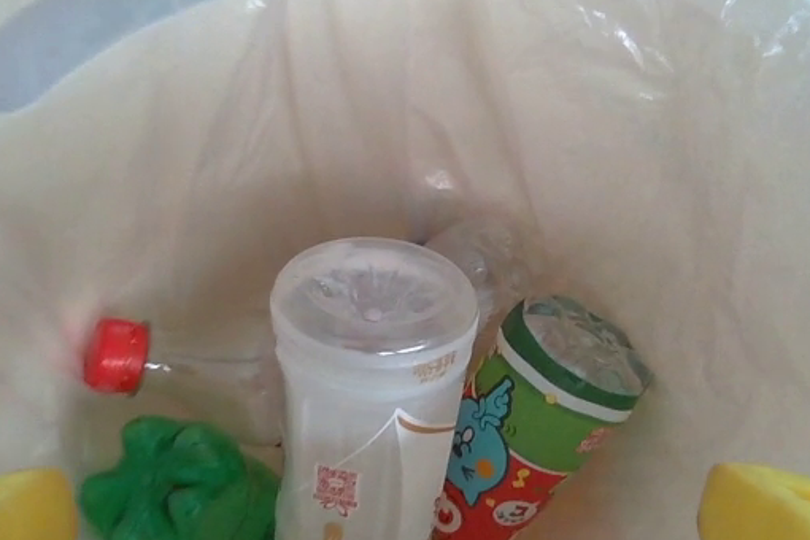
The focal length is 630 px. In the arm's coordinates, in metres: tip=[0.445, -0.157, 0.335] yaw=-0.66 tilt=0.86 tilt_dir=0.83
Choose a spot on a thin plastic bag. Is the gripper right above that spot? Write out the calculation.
Thin plastic bag: at (154, 88)
Where the gripper would land: (349, 518)
Error right in the image ≈ -0.069 m
Error up in the image ≈ 0.133 m
Image right, in the arm's axes = (cos(yaw), sin(yaw)) = (cos(-0.66), sin(-0.66)) = (0.790, -0.613)
Image up, in the arm's axes = (-sin(yaw), cos(yaw)) = (0.613, 0.790)
Move = error right × image right + error up × image up = -0.069 × (0.790, -0.613) + 0.133 × (0.613, 0.790) = (0.027, 0.147) m
Goal = tip + move = (0.445, -0.157) + (0.027, 0.147) = (0.472, -0.010) m
Length of the move = √(0.027² + 0.147²) = 0.149 m
Lined up (within 0.02 m)? 0.149 ≥ 0.02, so no
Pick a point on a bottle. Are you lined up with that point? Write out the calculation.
Bottle: at (374, 313)
Where the gripper would land: (349, 518)
Error right in the image ≈ 0.006 m
Error up in the image ≈ 0.061 m
Image right, in the arm's axes = (cos(yaw), sin(yaw)) = (cos(-0.66), sin(-0.66)) = (0.790, -0.613)
Image up, in the arm's axes = (-sin(yaw), cos(yaw)) = (0.613, 0.790)
Move = error right × image right + error up × image up = 0.006 × (0.790, -0.613) + 0.061 × (0.613, 0.790) = (0.042, 0.045) m
Goal = tip + move = (0.445, -0.157) + (0.042, 0.045) = (0.487, -0.112) m
Length of the move = √(0.042² + 0.045²) = 0.062 m
Lined up (within 0.02 m)? 0.062 ≥ 0.02, so no
